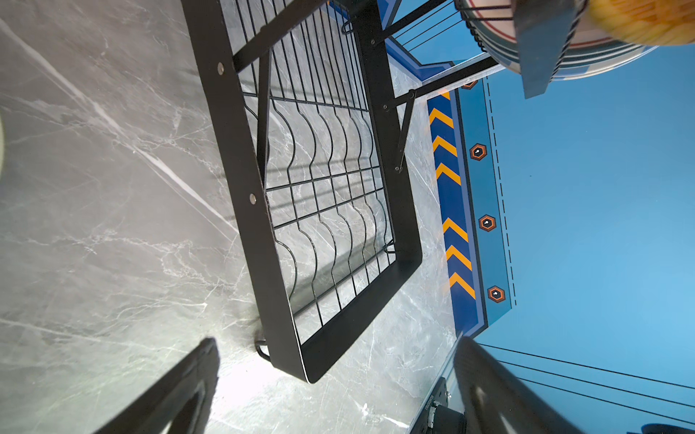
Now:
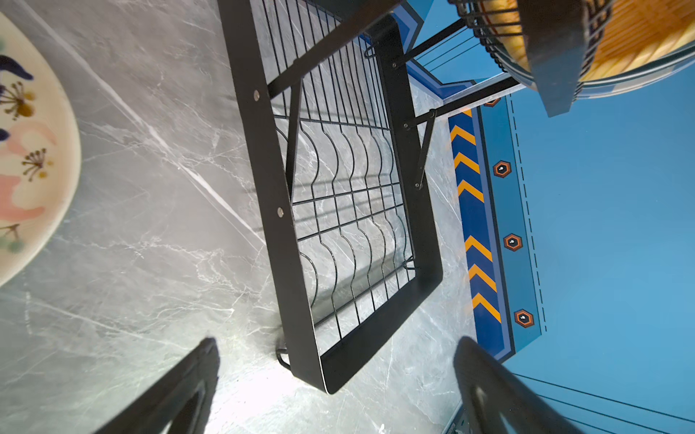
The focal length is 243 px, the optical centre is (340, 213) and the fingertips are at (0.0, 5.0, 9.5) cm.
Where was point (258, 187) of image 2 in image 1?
[227, 172]
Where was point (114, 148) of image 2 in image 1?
[50, 128]
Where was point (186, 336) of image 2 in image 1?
[153, 336]
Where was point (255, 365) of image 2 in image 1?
[233, 359]
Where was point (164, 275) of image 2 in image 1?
[123, 272]
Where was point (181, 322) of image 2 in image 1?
[147, 321]
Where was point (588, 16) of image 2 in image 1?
out of view
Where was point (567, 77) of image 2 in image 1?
[550, 50]
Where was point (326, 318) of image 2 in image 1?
[307, 306]
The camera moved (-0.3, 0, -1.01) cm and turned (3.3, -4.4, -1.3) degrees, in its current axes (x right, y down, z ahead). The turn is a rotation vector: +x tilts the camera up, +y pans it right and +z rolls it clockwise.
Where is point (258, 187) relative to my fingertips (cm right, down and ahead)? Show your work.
Match in image 1: (227, 172)
Lens distortion: small
With the camera's turn undone = (227, 172) rotated by (-3.3, 4.4, 1.3) degrees = (251, 185)
Disparity in x = 251 − 258 = -7 px, too small to triangulate
Depth by eye ≈ 22.7 cm
Right of the camera = (x − centre x) × depth / focal length = (258 − 340) × 22.7 / 243 = -7.7 cm
Down from the camera = (y − centre y) × depth / focal length = (187 − 213) × 22.7 / 243 = -2.4 cm
From the fingertips = (right, down, depth) − fingertips = (-7.7, -2.4, 22.7) − (0.0, 5.0, 9.5) = (-7.7, -7.4, 13.2) cm
Between the fingers? no
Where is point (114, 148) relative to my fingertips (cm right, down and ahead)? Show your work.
Match in image 1: (50, 128)
Lens distortion: small, but non-square pixels can throw off triangulation
Depth by eye ≈ 18.2 cm
Right of the camera ≈ -16.9 cm
Down from the camera ≈ -4.6 cm
From the fingertips = (right, down, depth) − fingertips = (-16.9, -4.6, 18.2) − (0.0, 5.0, 9.5) = (-16.9, -9.6, 8.7) cm
Between the fingers? no
